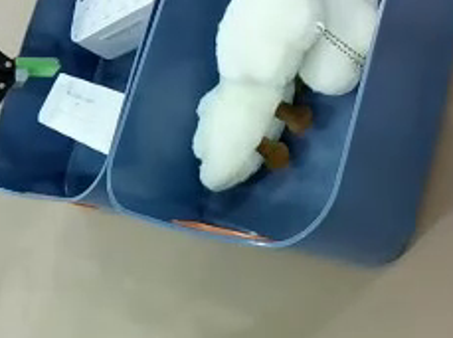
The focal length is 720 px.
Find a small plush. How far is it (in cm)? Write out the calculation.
Position in the image: (244, 117)
Edges: (252, 84), (252, 174)
Apparent size = 174 - 84 = 90 px
Physical size ≈ 6.3 cm
Distance = focal length × physical size / apparent size = 720 × 6.3 / 90 = 50.4 cm
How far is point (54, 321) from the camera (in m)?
0.667
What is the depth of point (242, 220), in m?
0.515
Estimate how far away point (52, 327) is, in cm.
66.9
